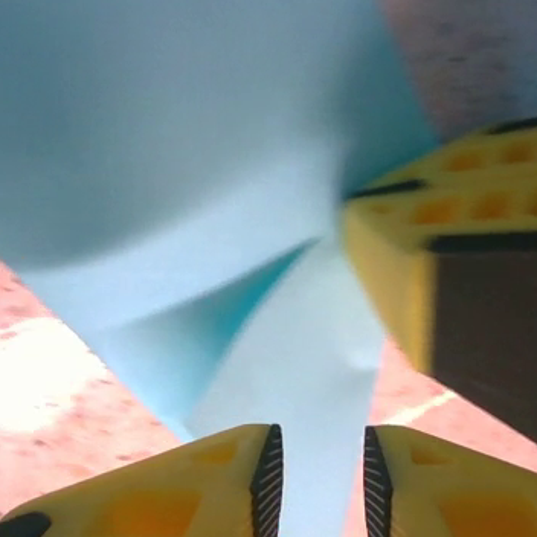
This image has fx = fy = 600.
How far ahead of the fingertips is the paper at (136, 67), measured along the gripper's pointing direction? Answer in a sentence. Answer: The along-axis distance from the fingertips to the paper at (136, 67) works out to 4.9 centimetres.
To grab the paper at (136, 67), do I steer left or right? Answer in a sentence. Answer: To line up with the paper at (136, 67), the gripper must shift left.
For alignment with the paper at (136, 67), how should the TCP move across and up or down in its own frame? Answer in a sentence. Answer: In gripper coordinates, pointing the fingers straight at the paper at (136, 67) calls for a shift of 3.7 centimetres to the left and 4.9 centimetres up.
